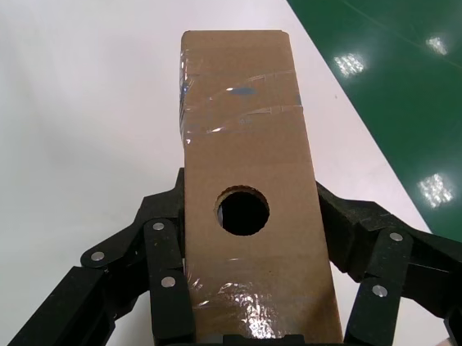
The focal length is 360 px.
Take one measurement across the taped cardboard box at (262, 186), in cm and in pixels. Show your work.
True size ~ 4.8 cm
Endpoints: (185, 200), (314, 177)
Apparent size = sqrt((314 - 185)**2 + (200 - 177)**2) = 131 px
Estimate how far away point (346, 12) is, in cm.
46.3
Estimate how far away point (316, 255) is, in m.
0.12
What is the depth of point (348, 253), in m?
0.12
